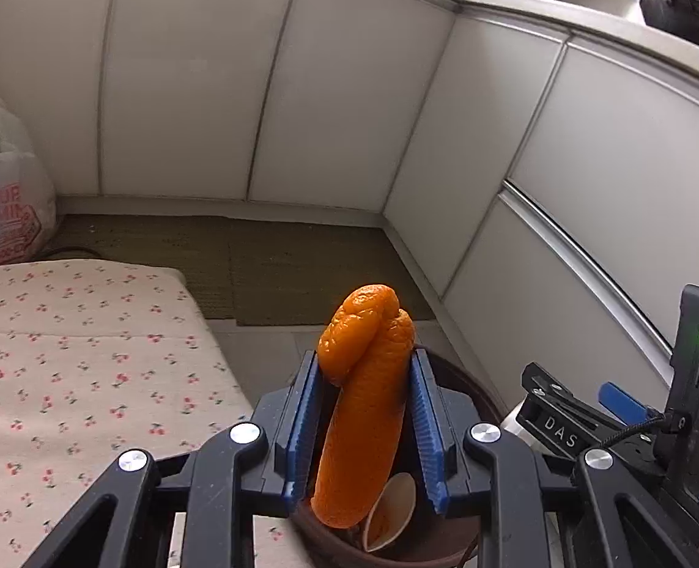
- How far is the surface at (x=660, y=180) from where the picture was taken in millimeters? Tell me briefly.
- Somewhere near 359 millimetres.
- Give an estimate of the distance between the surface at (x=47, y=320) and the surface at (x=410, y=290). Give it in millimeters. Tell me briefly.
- approx 834 millimetres
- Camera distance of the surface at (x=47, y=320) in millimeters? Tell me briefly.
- I'd estimate 324 millimetres.
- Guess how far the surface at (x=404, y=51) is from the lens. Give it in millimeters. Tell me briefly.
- 778 millimetres or so.
